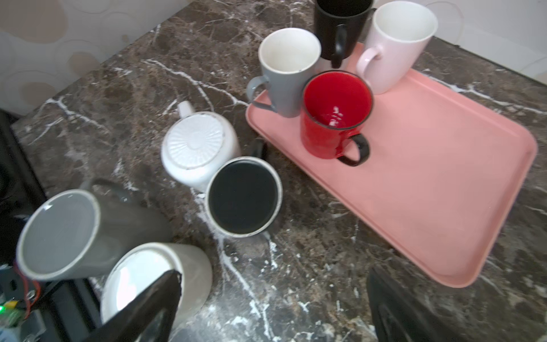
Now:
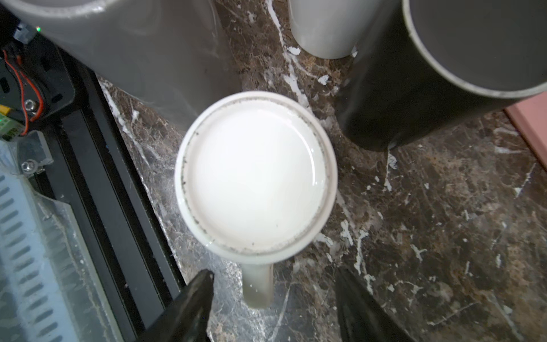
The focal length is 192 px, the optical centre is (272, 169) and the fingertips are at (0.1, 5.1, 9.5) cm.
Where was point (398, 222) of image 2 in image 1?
[286, 288]
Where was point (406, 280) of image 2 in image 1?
[301, 331]
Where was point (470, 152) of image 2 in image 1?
[318, 223]
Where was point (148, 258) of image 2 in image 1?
out of view
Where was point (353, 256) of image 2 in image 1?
[262, 325]
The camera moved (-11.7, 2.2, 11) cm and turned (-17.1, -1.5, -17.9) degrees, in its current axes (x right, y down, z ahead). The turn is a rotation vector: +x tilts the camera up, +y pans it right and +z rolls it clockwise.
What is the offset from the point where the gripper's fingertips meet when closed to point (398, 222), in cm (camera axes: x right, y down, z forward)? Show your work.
Match in image 1: (286, 288)
Lens distortion: small
With the camera's turn undone = (286, 288) rotated by (17.1, 1.5, 17.9) degrees = (264, 220)
Shift in x = 264 − 398 = -134 px
Pixels from centre = 264 − 272 = -8 px
Depth = (focal length × move right − pixels from centre × move ahead) ÷ shift = (192 × (-11.7) − (-8) × 11) ÷ (-134) = (-2246.4 − (-88)) ÷ (-134) = -2158.4 ÷ (-134) = 16.1 cm
Right of the camera ≈ 10.6 cm
Down from the camera ≈ 4.1 cm
Offset = (right, down, depth) − fingertips = (10.6, 4.1, 16.1) − (0.1, 5.1, 9.5) = (10.5, -1.0, 6.6) cm
Between the fingers? no
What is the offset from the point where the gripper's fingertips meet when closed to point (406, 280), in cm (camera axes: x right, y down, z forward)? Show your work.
Match in image 1: (301, 331)
Lens distortion: small
With the camera's turn undone = (301, 331) rotated by (17.1, 1.5, 17.9) degrees = (266, 253)
Shift in x = 266 − 406 = -140 px
Pixels from centre = 266 − 272 = -6 px
Depth = (focal length × move right − pixels from centre × move ahead) ÷ shift = (192 × (-11.7) − (-6) × 11) ÷ (-140) = (-2246.4 − (-66)) ÷ (-140) = -2180.4 ÷ (-140) = 15.6 cm
Right of the camera ≈ 10.9 cm
Down from the camera ≈ 8.4 cm
Offset = (right, down, depth) − fingertips = (10.9, 8.4, 15.6) − (0.1, 5.1, 9.5) = (10.8, 3.3, 6.1) cm
Between the fingers? no
